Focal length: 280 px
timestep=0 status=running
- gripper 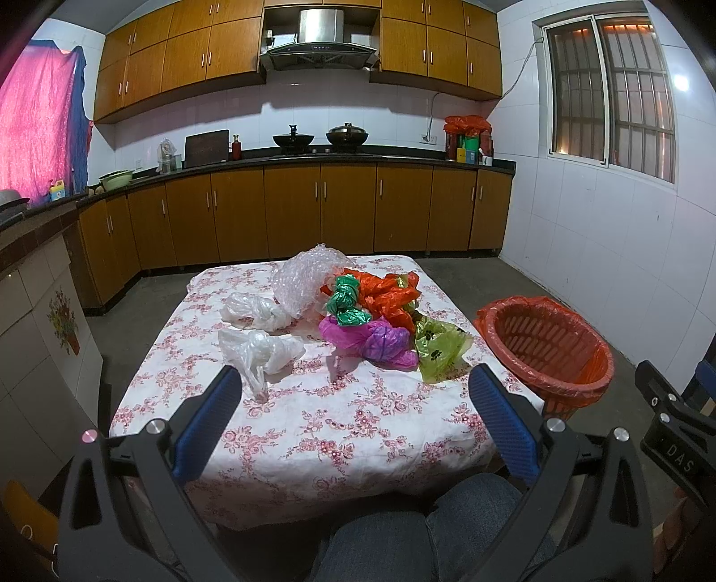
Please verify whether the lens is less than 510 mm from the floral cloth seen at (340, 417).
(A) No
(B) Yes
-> (B)
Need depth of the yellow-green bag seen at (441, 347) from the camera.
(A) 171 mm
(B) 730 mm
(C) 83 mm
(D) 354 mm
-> (D)
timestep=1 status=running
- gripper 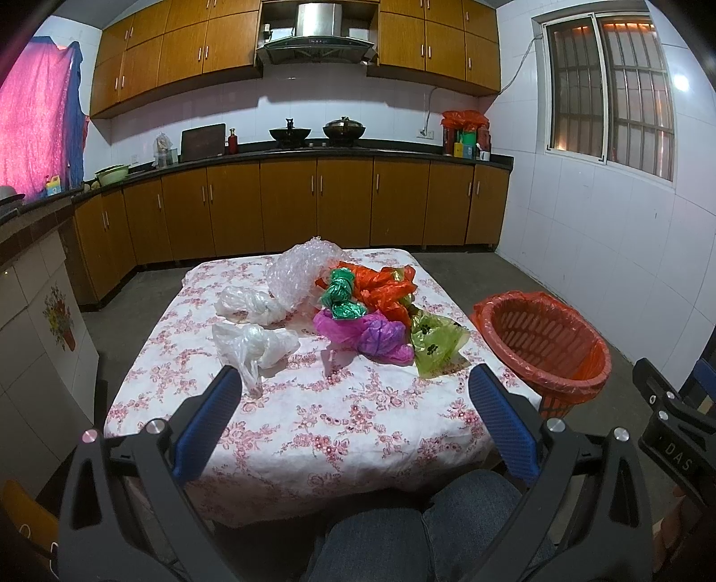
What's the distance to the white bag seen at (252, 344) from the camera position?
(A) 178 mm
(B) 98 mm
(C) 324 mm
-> (C)
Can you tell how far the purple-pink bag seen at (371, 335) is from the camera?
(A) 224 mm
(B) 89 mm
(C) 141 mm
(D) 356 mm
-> (D)
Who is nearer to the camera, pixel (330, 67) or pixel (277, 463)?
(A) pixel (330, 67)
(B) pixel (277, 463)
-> (B)
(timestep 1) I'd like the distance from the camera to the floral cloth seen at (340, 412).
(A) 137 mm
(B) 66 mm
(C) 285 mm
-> (C)
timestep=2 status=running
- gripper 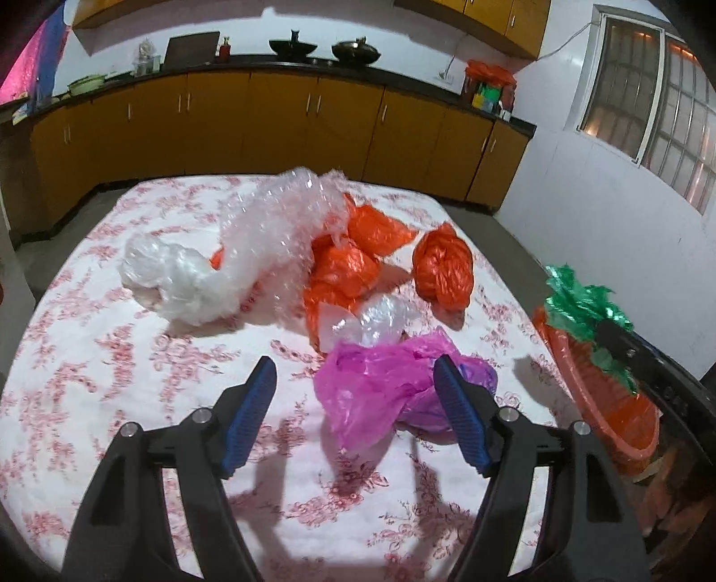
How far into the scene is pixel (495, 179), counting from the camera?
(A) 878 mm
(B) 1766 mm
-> (B)
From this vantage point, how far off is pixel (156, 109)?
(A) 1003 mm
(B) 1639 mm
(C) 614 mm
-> (A)
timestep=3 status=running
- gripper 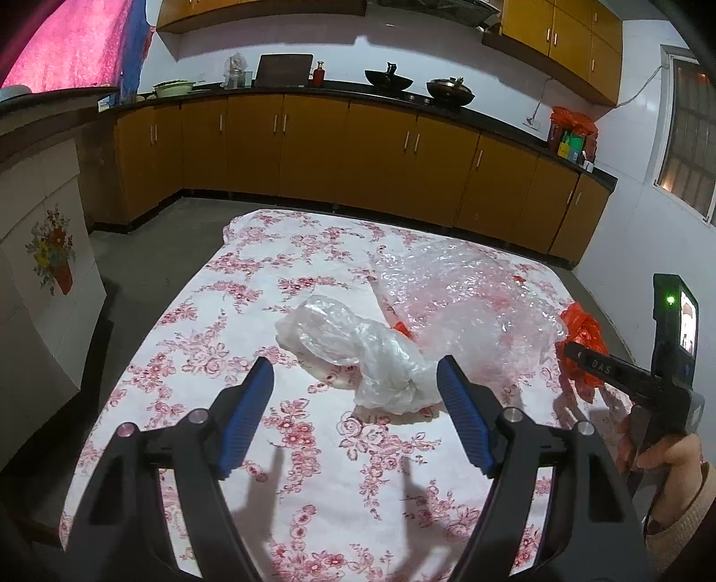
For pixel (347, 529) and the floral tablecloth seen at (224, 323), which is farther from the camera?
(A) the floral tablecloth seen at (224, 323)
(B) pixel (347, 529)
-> (A)
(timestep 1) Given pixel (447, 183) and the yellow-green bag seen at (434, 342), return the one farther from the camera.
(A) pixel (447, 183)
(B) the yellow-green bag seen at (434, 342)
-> (A)
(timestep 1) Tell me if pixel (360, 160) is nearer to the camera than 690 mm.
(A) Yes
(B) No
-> (B)
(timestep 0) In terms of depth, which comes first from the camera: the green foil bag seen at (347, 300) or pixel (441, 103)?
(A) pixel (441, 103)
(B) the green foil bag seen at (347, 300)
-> (B)
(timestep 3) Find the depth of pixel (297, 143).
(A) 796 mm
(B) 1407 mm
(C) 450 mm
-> (B)
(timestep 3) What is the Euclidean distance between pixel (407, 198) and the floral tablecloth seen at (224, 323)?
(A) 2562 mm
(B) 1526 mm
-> (B)
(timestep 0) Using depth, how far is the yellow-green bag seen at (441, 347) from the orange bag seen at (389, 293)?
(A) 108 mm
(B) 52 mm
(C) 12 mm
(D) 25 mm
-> (A)
